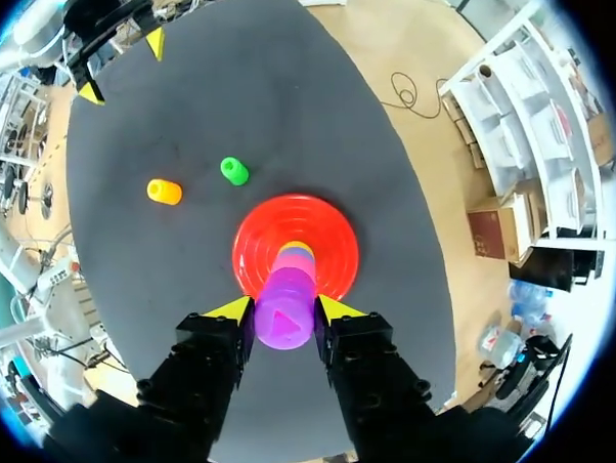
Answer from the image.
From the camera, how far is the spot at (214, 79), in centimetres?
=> 27.7 centimetres
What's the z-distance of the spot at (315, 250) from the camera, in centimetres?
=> 27.8 centimetres
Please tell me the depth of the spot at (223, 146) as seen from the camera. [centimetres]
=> 28.6 centimetres
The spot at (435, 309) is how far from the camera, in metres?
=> 0.313 metres
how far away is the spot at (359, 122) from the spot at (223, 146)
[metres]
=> 0.209 metres
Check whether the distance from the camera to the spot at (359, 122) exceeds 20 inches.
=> no
